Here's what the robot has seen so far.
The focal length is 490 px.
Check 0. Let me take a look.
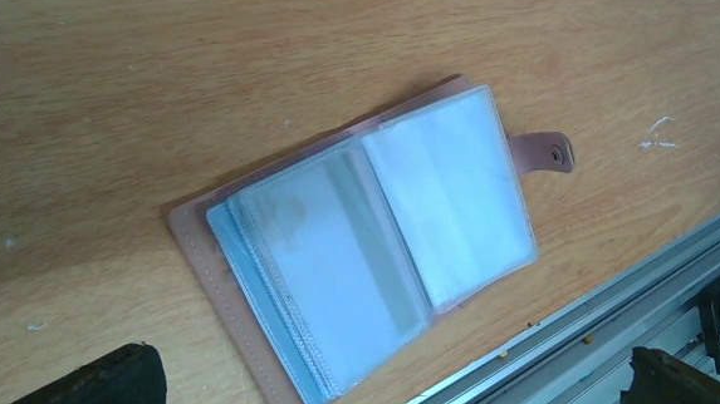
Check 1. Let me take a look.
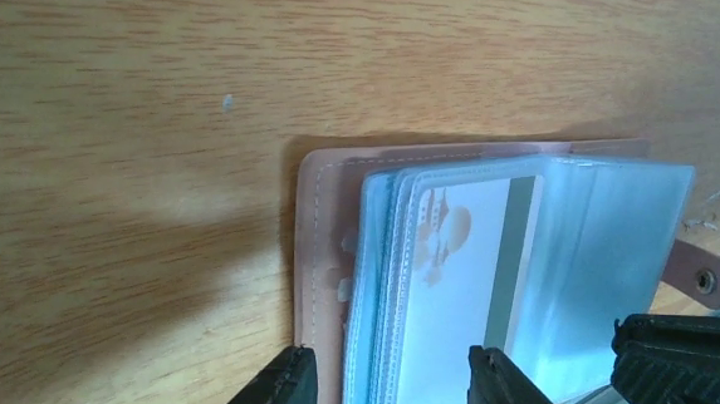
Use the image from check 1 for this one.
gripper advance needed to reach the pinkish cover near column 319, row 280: 3 centimeters
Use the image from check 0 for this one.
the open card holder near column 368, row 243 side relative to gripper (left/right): left
